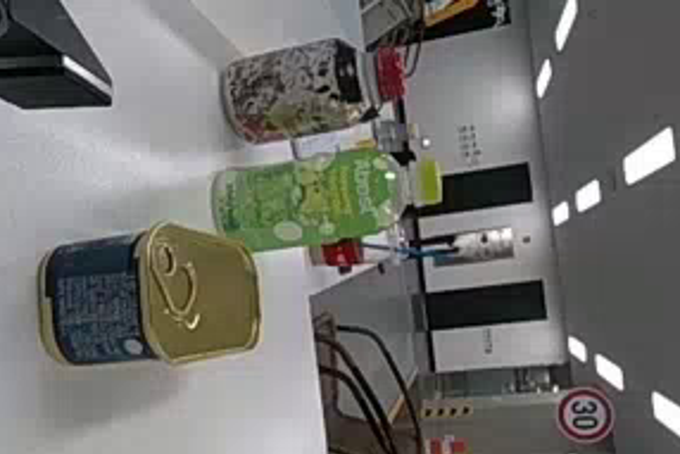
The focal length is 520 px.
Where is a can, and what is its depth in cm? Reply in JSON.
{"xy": [148, 293], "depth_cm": 18.8}
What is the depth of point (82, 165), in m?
0.23
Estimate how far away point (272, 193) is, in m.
0.34
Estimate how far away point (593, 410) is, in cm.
418.3
